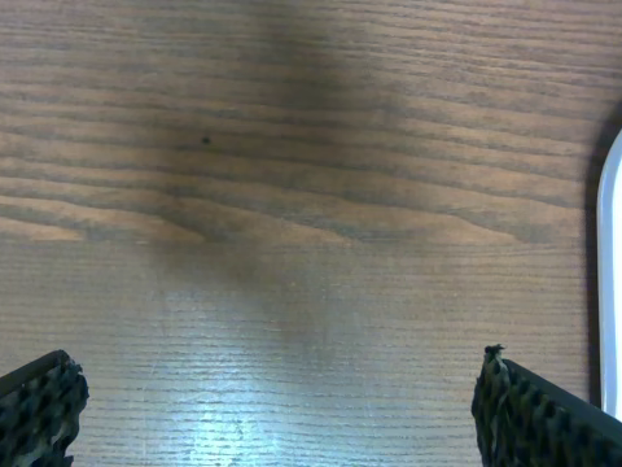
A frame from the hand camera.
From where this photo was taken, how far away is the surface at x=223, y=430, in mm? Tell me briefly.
Maybe 204 mm.

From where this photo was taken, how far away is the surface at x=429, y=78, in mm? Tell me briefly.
Maybe 230 mm.

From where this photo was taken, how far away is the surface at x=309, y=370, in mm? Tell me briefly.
Maybe 210 mm.

